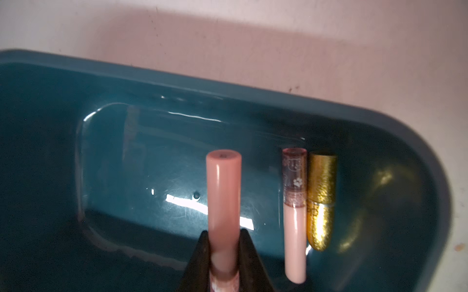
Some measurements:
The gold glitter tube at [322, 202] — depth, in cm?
roughly 12.4 cm
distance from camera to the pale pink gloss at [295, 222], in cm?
roughly 13.2 cm
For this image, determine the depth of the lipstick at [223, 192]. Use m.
roughly 0.078 m
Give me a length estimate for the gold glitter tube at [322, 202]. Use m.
roughly 0.073 m
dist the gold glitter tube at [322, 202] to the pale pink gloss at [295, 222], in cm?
roughly 2.6 cm
